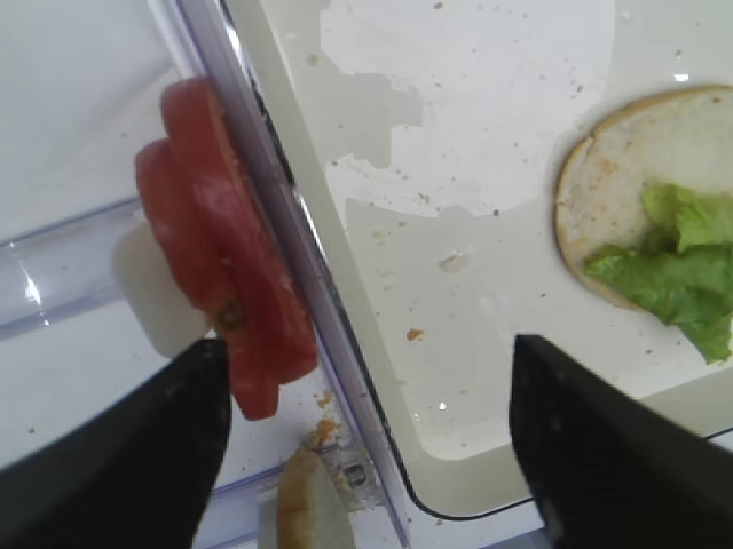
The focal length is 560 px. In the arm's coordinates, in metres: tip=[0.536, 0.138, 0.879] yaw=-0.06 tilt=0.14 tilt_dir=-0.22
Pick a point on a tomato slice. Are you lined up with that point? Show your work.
Tomato slice: at (281, 326)
Where the gripper would land: (331, 224)
Error right in the picture ≈ -0.020 m
Error up in the picture ≈ -0.005 m
Picture right, in the arm's axes = (cos(yaw), sin(yaw)) = (cos(-0.06), sin(-0.06)) = (0.998, -0.060)
Picture up, in the arm's axes = (-sin(yaw), cos(yaw)) = (0.060, 0.998)
Move = error right × picture right + error up × picture up = -0.020 × (0.998, -0.060) + (-0.005) × (0.060, 0.998) = (-0.020, -0.004) m
Goal = tip + move = (0.536, 0.138) + (-0.020, -0.004) = (0.516, 0.134) m
Distance to move = √((-0.020)² + (-0.004)²) = 0.02040 m
Lined up (within 0.02 m)? 0.02040 ≥ 0.02, so no
